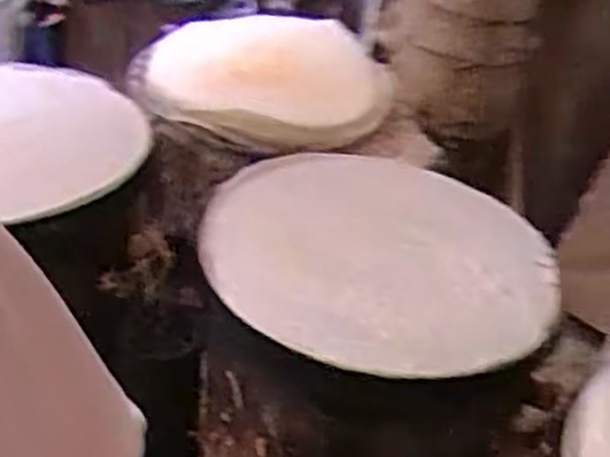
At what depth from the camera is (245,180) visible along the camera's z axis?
3.200 ft

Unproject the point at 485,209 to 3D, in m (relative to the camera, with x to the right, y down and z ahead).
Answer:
(0.210, -0.022, 1.013)

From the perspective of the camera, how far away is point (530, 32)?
64.67 inches

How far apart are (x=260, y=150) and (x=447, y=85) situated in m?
0.704

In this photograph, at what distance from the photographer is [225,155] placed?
122.3 centimetres

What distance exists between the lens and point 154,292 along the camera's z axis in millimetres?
1045

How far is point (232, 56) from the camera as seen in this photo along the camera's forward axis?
1450mm

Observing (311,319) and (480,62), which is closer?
(311,319)

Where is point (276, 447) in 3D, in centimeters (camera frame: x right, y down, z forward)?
(-2.9, 22.4, 88.0)

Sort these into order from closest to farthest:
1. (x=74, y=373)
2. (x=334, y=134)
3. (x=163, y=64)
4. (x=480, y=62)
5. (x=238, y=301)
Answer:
1. (x=74, y=373)
2. (x=238, y=301)
3. (x=334, y=134)
4. (x=163, y=64)
5. (x=480, y=62)

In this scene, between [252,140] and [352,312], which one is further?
[252,140]

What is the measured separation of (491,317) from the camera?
848 millimetres

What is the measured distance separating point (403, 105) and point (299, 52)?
458mm

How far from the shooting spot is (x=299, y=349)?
780 millimetres

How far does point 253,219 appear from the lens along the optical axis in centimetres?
91.4

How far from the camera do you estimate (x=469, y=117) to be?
1804mm

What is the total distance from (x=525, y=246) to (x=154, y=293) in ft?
1.441

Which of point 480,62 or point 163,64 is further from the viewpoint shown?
point 480,62

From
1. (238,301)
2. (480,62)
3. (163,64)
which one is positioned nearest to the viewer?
(238,301)

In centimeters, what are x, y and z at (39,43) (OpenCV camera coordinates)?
(-57.9, -40.5, 186.1)

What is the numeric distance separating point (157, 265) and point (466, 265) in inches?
14.61

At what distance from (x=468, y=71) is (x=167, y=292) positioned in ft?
3.038

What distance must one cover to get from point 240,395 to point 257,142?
0.417 meters
